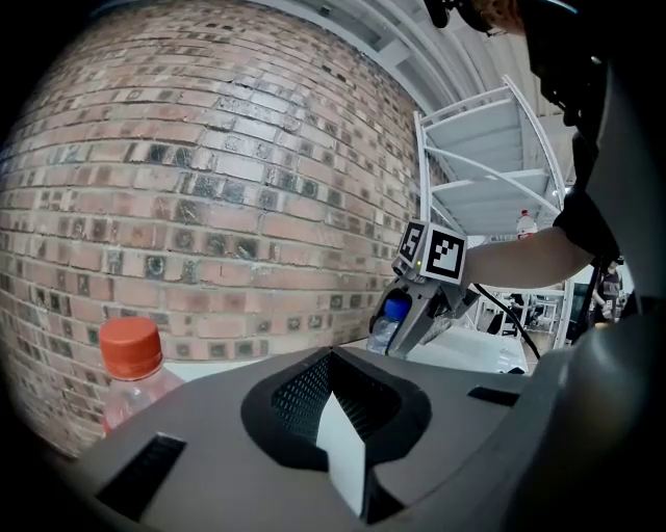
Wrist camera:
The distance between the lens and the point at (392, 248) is 0.60 meters.
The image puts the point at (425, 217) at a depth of 0.64 meters.
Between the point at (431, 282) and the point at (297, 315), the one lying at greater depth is the point at (297, 315).
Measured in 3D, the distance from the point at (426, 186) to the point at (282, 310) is 0.80 meters.
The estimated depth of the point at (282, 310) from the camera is 0.37 meters.
